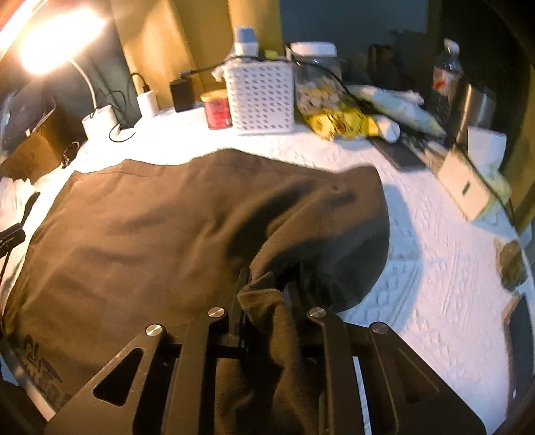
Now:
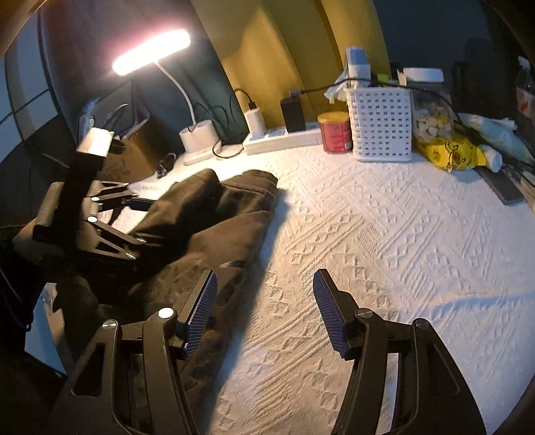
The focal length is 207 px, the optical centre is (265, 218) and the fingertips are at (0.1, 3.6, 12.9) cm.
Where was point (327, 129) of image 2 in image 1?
[209, 107]
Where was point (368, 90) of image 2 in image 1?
[246, 66]
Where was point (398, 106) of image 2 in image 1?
[276, 79]
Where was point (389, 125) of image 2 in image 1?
[267, 99]
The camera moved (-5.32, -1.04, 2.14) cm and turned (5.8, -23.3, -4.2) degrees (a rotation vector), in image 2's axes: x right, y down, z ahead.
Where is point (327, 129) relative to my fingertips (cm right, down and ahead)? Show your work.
Same point in image 1: (209, 107)
Lens distortion: too large to triangulate
Depth by eye ≈ 30.2 cm
Right of the camera ≈ 10.0 cm
Down from the camera ≈ -14.4 cm
From the fingertips = (right, down, depth) − fingertips = (10.0, -14.4, 30.2) − (0.1, 3.6, 12.9) = (9.9, -18.0, 17.3) cm
Between the fingers? no
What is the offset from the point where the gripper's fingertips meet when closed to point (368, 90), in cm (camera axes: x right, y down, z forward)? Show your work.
Same point in image 1: (246, 66)
Lens distortion: too large to triangulate
Depth by eye ≈ 20.6 cm
Right of the camera ≈ 13.4 cm
Down from the camera ≈ -16.8 cm
From the fingertips = (right, down, depth) − fingertips = (13.4, -16.8, 20.6) − (0.1, 3.6, 12.9) = (13.3, -20.4, 7.7) cm
Between the fingers? no
